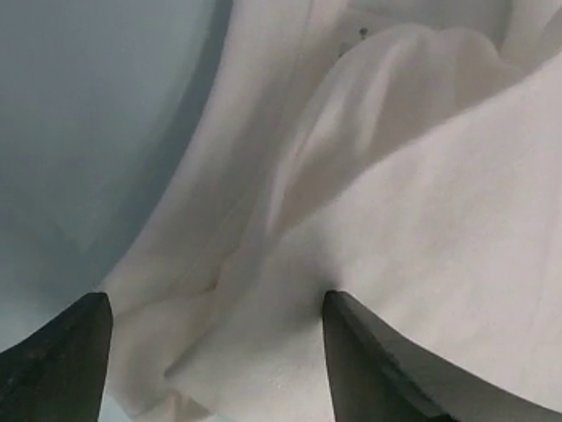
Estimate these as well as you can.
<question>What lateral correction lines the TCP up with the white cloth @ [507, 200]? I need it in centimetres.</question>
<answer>6.7 centimetres to the right</answer>
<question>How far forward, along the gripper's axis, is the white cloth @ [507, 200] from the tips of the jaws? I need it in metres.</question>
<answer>0.012 metres</answer>
